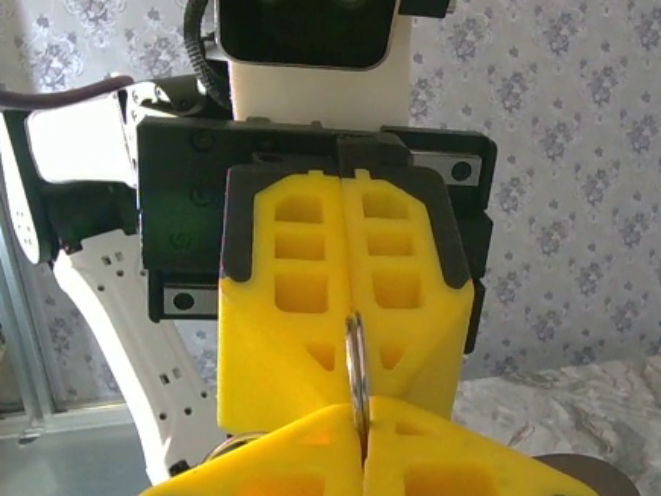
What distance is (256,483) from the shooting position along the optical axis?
74 millimetres

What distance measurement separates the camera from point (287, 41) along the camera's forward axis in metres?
0.140

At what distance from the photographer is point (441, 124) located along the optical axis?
0.698 metres

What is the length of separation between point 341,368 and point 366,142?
0.226ft

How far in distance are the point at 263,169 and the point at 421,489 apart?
0.274ft

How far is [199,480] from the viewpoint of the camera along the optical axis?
0.071 metres

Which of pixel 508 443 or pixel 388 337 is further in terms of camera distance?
pixel 508 443

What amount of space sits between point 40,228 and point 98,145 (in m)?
0.133

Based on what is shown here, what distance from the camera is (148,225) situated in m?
0.162

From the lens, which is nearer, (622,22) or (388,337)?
(388,337)

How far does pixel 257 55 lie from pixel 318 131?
0.086 ft

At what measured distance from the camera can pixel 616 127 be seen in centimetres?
71.9

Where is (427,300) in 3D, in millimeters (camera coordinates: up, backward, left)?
(-10, -115, -19)

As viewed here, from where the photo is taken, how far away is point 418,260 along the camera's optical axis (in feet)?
0.399

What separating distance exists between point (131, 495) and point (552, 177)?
23.71 inches

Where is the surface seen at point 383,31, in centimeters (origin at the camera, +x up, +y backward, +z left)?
(5.2, -13.9, -1.3)

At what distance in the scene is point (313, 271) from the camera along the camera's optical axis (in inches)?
4.60

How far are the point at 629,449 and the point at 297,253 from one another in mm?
634

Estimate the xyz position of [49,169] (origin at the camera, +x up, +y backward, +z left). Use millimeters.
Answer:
(56, -429, 201)

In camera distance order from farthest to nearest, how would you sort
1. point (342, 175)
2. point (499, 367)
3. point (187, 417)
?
1. point (499, 367)
2. point (187, 417)
3. point (342, 175)

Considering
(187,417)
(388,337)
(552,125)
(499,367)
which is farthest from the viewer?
(499,367)

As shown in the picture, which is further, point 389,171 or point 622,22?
point 622,22

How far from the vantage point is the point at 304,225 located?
12.5cm
